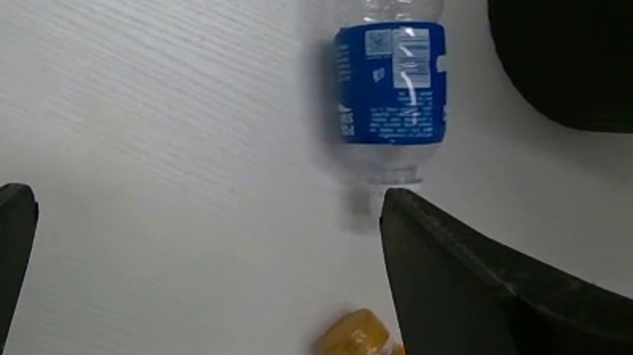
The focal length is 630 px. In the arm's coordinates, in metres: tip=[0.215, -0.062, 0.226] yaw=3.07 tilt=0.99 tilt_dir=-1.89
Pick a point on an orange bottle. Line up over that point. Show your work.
Orange bottle: pixel (357, 347)
Spot straight below the gripper: (88, 181)
Error right in the picture ~ 0.149 m
Error up in the picture ~ -0.096 m
Picture right, in the arm's axes = (cos(yaw), sin(yaw)) = (cos(3.07), sin(3.07)) = (-0.997, 0.072)
Picture up, in the arm's axes = (-sin(yaw), cos(yaw)) = (-0.072, -0.997)
Move = error right * picture right + error up * picture up = 0.149 * (-0.997, 0.072) + (-0.096) * (-0.072, -0.997) = (-0.142, 0.106) m
Goal = tip + move = (0.215, -0.062) + (-0.142, 0.106) = (0.073, 0.044) m
Length of the move = sqrt((-0.142)**2 + 0.106**2) = 0.177 m
Lined up already (within 0.02 m)? 0.177 >= 0.02, so no
